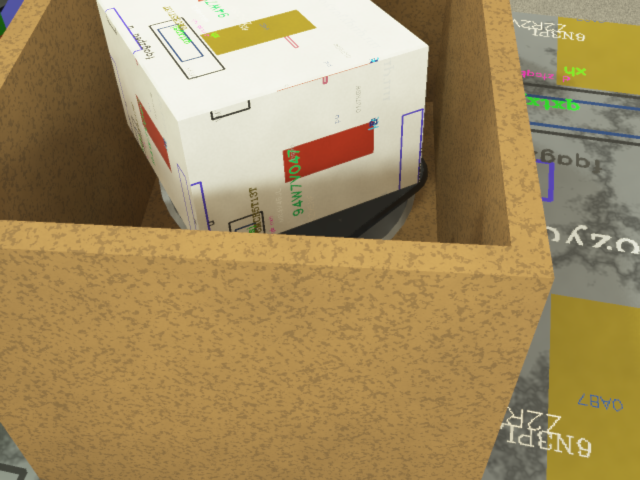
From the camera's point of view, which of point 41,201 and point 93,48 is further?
point 93,48

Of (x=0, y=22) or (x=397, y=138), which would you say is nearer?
(x=397, y=138)

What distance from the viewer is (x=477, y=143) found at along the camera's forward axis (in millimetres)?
302

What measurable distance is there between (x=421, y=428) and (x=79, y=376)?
0.424 feet

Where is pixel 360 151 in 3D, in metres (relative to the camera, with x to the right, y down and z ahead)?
(0.015, -0.033, 0.278)

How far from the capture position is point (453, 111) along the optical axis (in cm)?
39.4

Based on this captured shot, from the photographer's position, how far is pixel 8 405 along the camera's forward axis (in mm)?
299

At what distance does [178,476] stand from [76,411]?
0.064 m

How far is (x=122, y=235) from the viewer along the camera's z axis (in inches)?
8.89

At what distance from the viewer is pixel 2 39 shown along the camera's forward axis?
0.294 m

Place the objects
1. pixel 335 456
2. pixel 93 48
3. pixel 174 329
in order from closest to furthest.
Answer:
pixel 174 329 → pixel 335 456 → pixel 93 48

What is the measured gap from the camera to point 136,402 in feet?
0.948

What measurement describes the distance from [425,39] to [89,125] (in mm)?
234

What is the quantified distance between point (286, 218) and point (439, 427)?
9.8 cm

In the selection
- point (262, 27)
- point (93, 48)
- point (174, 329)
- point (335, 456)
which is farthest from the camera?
point (93, 48)

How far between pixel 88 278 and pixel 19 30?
125mm

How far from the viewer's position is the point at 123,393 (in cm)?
28.4

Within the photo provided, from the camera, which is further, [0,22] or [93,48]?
[0,22]

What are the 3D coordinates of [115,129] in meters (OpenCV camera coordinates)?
(-0.109, -0.059, 0.400)

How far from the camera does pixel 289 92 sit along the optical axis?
0.247 m

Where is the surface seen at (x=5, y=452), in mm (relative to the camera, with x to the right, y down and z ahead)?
(-151, 102, 362)

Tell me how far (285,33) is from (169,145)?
58mm

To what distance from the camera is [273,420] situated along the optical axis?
29.1 centimetres
